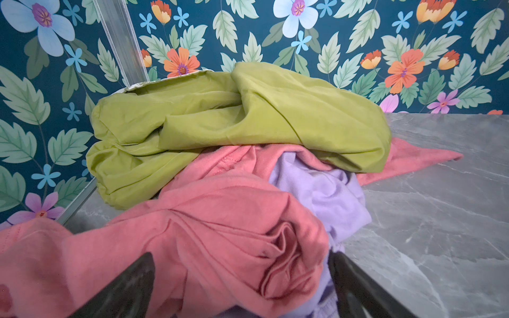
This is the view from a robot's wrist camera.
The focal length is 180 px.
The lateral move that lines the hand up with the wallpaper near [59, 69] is 28.2 cm left.
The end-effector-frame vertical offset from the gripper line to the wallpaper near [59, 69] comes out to 8.4 cm up.
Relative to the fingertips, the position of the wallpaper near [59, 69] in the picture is higher.
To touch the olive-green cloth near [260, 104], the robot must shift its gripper 1.6 cm right, 6.0 cm up and 9.5 cm forward.
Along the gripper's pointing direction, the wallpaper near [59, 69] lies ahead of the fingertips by 24.6 cm.
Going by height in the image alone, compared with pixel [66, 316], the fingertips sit higher.
